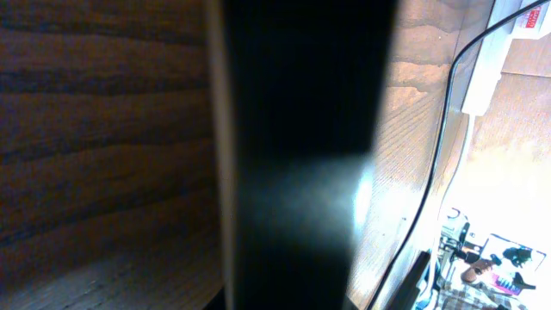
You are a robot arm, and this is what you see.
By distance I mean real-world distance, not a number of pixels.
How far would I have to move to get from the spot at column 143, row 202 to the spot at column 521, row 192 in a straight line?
about 928mm
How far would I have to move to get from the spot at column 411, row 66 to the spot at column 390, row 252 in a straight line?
about 219mm
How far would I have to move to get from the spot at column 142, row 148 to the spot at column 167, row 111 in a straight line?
about 10mm
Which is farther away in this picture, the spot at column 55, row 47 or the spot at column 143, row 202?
the spot at column 143, row 202
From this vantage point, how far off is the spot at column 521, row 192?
about 714mm
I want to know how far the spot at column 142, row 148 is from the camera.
about 62mm
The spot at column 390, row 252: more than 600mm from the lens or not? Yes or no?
no
